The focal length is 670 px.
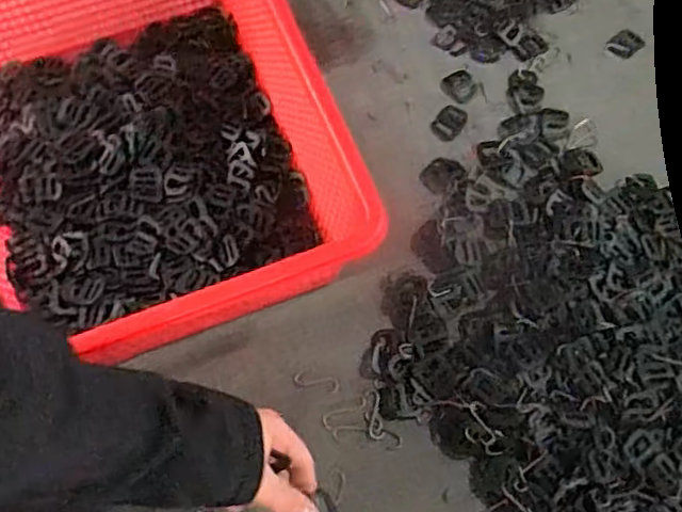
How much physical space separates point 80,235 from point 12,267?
0.190 feet

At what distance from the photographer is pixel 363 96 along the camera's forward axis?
0.627 metres

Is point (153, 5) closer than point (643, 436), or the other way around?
point (643, 436)

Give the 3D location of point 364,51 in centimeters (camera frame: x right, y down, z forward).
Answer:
(2.3, -19.8, 65.1)

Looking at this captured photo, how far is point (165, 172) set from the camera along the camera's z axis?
1.867 feet

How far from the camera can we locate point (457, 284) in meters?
0.543

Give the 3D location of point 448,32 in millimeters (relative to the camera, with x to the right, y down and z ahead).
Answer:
(104, -217, 653)

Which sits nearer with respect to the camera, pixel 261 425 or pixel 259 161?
pixel 261 425

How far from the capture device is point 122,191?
1.834ft

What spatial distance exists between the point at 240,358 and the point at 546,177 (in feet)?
0.979

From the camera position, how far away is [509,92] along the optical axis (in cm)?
62.4

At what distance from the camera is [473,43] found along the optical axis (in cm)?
64.5

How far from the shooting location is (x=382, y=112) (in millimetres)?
620

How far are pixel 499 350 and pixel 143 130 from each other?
0.349 meters

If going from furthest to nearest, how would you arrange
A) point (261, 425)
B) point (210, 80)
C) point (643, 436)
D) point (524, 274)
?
point (210, 80) → point (524, 274) → point (643, 436) → point (261, 425)

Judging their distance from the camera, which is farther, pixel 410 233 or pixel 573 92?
pixel 573 92

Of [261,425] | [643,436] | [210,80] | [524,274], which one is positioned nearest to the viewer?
[261,425]

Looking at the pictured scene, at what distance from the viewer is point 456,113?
0.615m

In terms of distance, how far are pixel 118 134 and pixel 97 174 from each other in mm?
40

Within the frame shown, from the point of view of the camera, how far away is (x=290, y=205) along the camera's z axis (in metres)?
0.551

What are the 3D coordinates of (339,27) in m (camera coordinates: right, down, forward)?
(-0.002, -0.224, 0.661)

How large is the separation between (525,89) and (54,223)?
43.0 centimetres

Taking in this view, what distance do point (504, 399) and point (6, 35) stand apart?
533 millimetres
